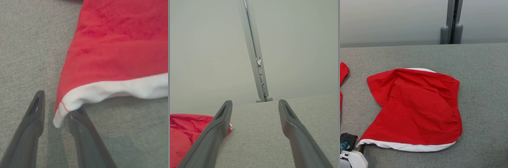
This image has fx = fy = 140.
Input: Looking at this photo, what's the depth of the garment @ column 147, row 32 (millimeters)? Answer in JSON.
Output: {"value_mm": 119}
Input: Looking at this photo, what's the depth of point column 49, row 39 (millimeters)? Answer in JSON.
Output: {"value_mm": 142}
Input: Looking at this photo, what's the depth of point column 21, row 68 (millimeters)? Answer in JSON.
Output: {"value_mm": 132}
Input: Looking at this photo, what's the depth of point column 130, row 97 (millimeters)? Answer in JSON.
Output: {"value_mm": 121}
